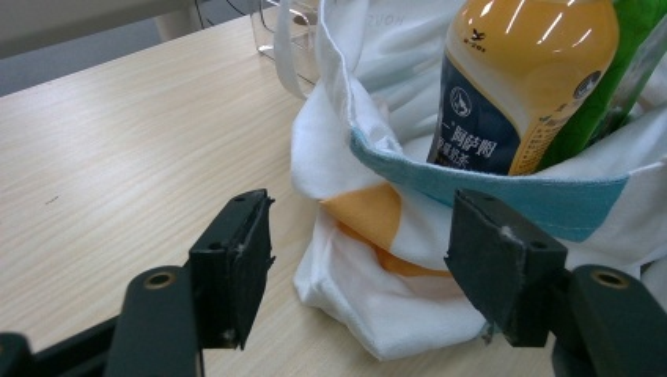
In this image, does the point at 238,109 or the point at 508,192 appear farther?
the point at 238,109

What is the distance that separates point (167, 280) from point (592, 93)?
175mm

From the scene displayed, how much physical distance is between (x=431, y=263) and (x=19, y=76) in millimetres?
2201

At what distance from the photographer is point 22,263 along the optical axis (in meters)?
0.21

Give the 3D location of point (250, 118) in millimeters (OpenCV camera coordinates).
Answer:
(-75, -64, 311)

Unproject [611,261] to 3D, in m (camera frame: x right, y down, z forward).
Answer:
(0.112, 0.029, 0.137)

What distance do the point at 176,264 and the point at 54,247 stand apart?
0.09 metres

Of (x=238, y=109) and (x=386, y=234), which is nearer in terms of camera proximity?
(x=386, y=234)

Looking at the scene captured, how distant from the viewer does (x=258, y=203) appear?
9.2 centimetres

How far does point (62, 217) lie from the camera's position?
0.23m

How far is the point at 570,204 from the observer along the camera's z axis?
11.4cm

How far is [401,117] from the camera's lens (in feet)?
0.96

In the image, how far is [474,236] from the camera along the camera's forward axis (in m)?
0.09

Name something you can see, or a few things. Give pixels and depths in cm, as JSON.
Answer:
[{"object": "bottle", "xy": [519, 77], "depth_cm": 12.2}]

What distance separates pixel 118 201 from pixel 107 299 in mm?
79

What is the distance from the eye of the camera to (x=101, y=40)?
174.5 centimetres

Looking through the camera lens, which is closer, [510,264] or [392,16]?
[510,264]

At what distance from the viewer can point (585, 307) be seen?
57 mm
